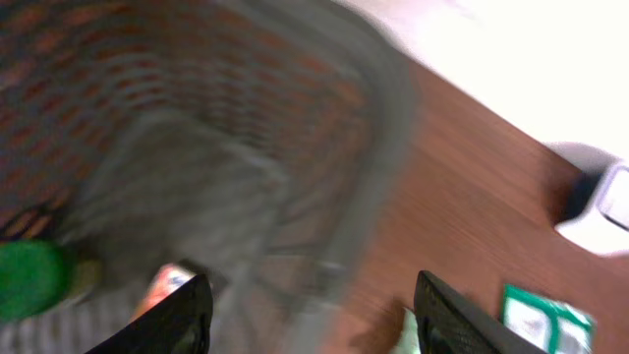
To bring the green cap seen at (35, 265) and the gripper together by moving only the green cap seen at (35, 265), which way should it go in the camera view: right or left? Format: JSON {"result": "right"}
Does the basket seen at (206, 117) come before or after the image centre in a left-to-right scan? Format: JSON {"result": "before"}
